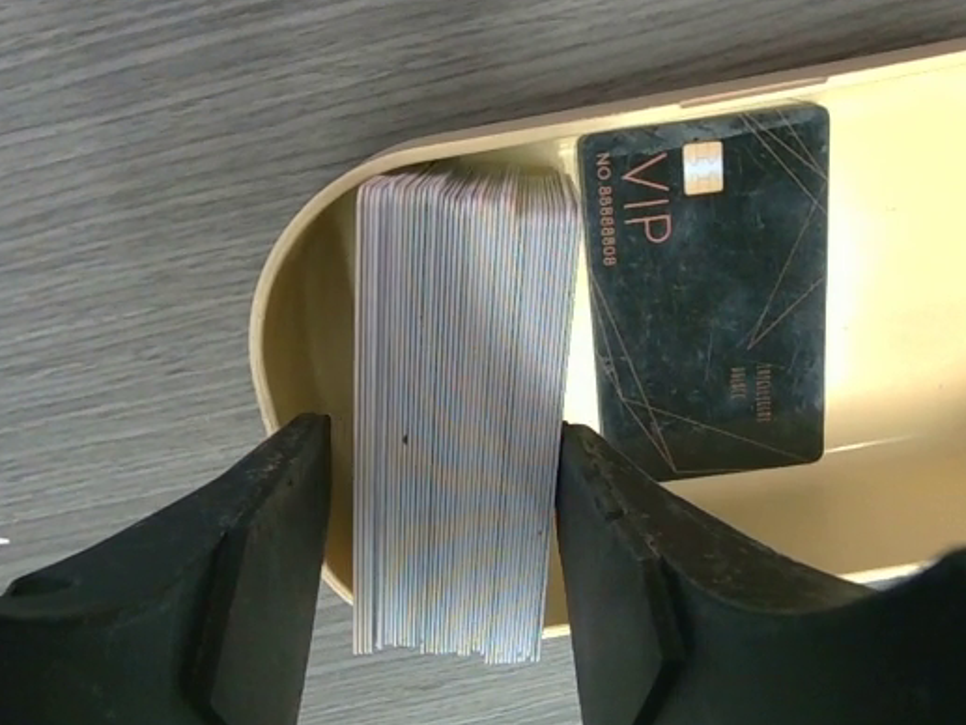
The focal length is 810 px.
Which side should I shove the black card at column 709, row 284 from, left or right, so it slides out of the frame across the more distant side edge? Right
Which horizontal direction in the camera image points from the black card at column 709, row 284 toward the cards at column 464, row 350: right or left? Left
